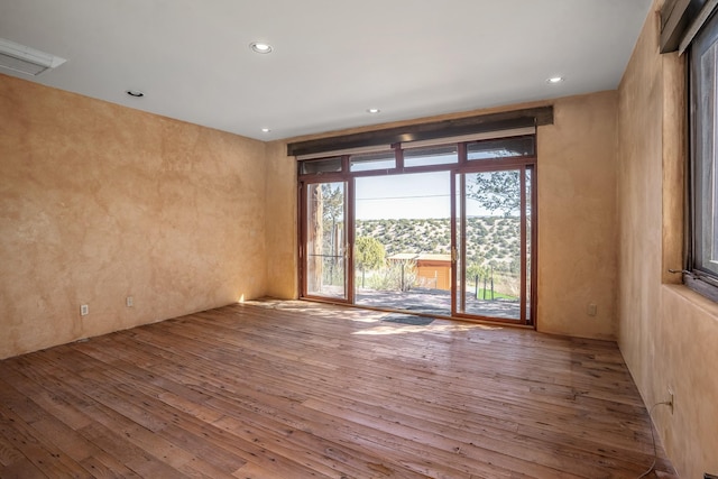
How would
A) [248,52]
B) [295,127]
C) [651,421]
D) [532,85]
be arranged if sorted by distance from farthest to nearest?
1. [295,127]
2. [532,85]
3. [248,52]
4. [651,421]

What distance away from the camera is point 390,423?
7.55ft

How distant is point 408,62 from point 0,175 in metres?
4.05

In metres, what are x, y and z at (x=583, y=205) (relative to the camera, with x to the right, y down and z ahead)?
(2.57, -0.38, 4.01)

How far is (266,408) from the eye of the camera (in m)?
2.49

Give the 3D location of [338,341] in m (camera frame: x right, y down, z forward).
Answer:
(-0.23, 1.15, 3.95)

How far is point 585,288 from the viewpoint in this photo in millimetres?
4016

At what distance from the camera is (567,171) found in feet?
13.4

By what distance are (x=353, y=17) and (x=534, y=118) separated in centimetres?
273

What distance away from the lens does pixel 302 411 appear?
2463 millimetres

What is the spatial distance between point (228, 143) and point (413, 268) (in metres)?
3.97

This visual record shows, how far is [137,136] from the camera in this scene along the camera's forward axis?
4.49 metres

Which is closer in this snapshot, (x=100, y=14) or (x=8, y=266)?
(x=100, y=14)

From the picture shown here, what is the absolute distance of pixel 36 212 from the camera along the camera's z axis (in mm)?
3637

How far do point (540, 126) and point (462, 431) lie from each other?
11.7 feet

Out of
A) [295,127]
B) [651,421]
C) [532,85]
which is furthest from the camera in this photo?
[295,127]

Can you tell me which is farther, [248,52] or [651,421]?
[248,52]

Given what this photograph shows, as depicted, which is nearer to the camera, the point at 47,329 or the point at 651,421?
the point at 651,421

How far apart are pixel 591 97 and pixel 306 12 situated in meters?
3.32

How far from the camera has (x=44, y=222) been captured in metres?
3.70

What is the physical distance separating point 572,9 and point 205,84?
10.9 ft

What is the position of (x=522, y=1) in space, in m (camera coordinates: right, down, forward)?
(1.08, -1.58, 2.32)

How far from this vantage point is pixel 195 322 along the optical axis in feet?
15.6
